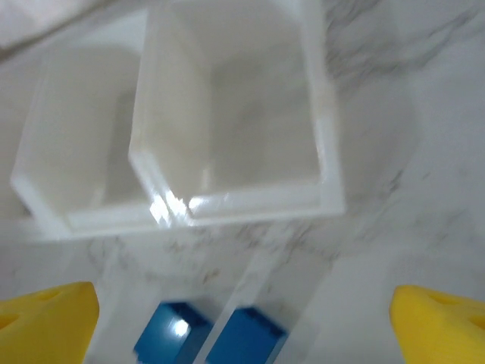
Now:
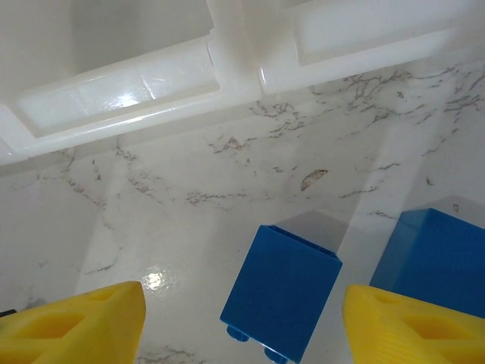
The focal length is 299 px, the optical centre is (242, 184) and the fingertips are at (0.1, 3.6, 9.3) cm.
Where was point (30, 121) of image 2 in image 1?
[70, 225]
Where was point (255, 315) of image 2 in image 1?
[149, 350]
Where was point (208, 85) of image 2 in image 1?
[152, 221]
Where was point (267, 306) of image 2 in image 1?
[155, 347]
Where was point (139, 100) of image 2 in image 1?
[125, 220]
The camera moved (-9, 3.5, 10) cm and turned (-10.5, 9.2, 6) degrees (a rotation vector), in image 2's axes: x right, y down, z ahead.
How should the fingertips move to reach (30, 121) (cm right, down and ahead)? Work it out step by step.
In image 1: (70, 225)
Lens distortion: small
With the camera's turn undone = (70, 225) rotated by (10.5, -9.2, -6) degrees = (5, 194)
Disparity in y = 194 - 121 = 73 px
Pixels from centre = 194 - 184 = 10 px
Depth = (focal length * move down - pixels from centre * move ahead) / disparity = (299 * 3.5 - 10 * 10) / 73 = (1046.5 - 100) / 73 = 946.5 / 73 = 13.0 cm
Right of the camera = (x - centre x) * depth / focal length = (30 - 242) * 13.0 / 299 = -9.2 cm
Down from the camera = (y - centre y) * depth / focal length = (121 - 184) * 13.0 / 299 = -2.7 cm
From the fingertips = (right, down, depth) - fingertips = (-9.2, -2.7, 13.0) - (0.1, 3.6, 9.3) = (-9.3, -6.3, 3.7) cm
Would the fingertips close on that exact spot? no
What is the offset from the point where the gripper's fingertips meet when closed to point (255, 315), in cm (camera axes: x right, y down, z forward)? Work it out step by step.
In image 1: (149, 350)
Lens distortion: small
With the camera's turn undone = (149, 350) rotated by (10.5, -9.2, -6) degrees = (119, 302)
Disparity in x = 119 - 255 = -136 px
Pixels from centre = 119 - 242 = -123 px
Depth = (focal length * move right - pixels from centre * move ahead) / disparity = (299 * (-9) - (-123) * 10) / (-136) = (-2691 - (-1230)) / (-136) = -1461 / (-136) = 10.7 cm
Right of the camera = (x - centre x) * depth / focal length = (255 - 242) * 10.7 / 299 = 0.5 cm
Down from the camera = (y - centre y) * depth / focal length = (315 - 184) * 10.7 / 299 = 4.7 cm
From the fingertips = (right, down, depth) - fingertips = (0.5, 4.7, 10.7) - (0.1, 3.6, 9.3) = (0.4, 1.1, 1.4) cm
Would the fingertips close on that exact spot? maybe
